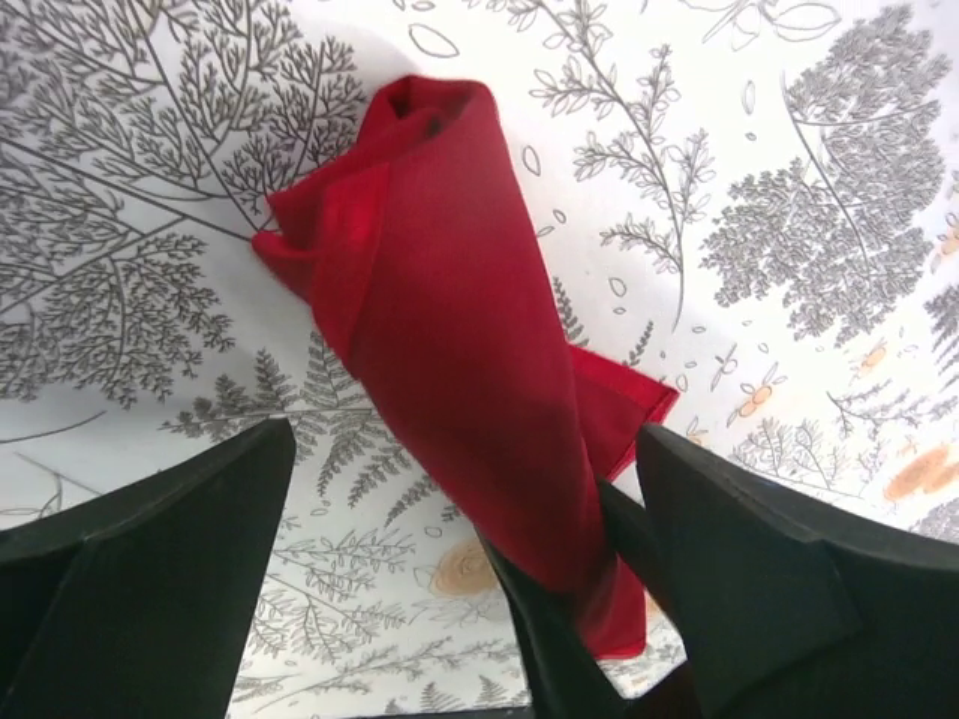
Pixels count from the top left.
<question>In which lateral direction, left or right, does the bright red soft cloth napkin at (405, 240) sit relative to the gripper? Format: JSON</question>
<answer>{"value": "left"}</answer>
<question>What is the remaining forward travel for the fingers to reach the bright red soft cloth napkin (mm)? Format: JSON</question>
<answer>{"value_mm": 7}</answer>
